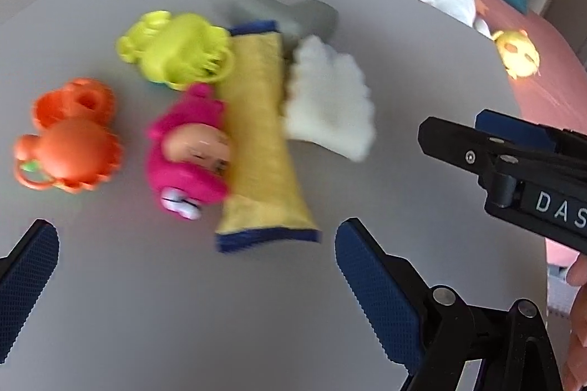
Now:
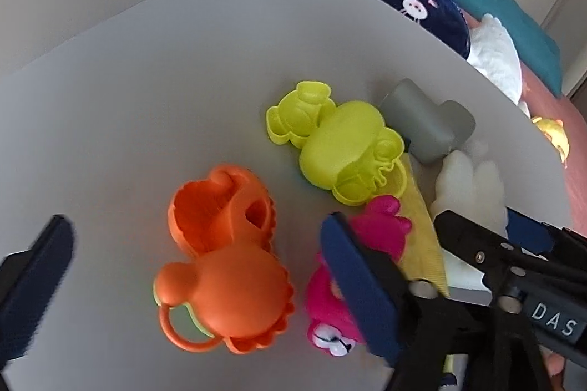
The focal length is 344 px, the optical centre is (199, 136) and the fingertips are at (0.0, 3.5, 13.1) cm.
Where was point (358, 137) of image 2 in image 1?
[175, 36]
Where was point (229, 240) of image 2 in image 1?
[66, 117]
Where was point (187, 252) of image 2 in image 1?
[44, 134]
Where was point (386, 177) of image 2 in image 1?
[217, 65]
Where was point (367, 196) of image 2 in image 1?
[195, 80]
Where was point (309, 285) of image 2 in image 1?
[148, 154]
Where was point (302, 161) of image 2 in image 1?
[141, 67]
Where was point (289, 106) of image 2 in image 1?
[138, 34]
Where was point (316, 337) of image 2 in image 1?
[164, 200]
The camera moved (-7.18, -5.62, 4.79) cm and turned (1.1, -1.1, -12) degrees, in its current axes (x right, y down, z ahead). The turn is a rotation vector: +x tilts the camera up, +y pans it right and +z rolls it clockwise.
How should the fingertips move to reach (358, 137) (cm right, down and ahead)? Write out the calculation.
Match in image 1: (175, 36)
Lens distortion: too large to triangulate
Estimated depth ≈ 15.2 cm
Right of the camera ≈ 7.6 cm
Down from the camera ≈ 0.0 cm
Offset = (right, down, depth) - fingertips = (7.6, 0.0, 15.2) - (0.0, 3.5, 13.1) = (7.6, -3.5, 2.1) cm
Would closing now pinch that exact spot? no
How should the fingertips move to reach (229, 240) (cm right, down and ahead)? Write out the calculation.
Match in image 1: (66, 117)
Lens distortion: too large to triangulate
Estimated depth ≈ 11.8 cm
Right of the camera ≈ 1.1 cm
Down from the camera ≈ 3.7 cm
Offset = (right, down, depth) - fingertips = (1.1, 3.7, 11.8) - (0.0, 3.5, 13.1) = (1.1, 0.2, -1.3) cm
Would closing now pinch that exact spot? yes
